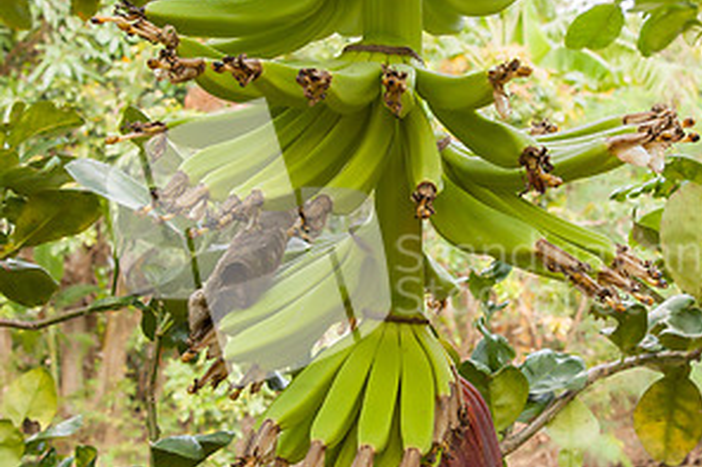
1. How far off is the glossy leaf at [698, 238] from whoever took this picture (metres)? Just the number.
1.153
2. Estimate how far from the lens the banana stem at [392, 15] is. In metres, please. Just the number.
0.923
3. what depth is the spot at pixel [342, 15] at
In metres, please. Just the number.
0.985
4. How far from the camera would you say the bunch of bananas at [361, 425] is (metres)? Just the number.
0.844
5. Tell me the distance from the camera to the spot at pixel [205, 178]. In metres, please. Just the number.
0.867
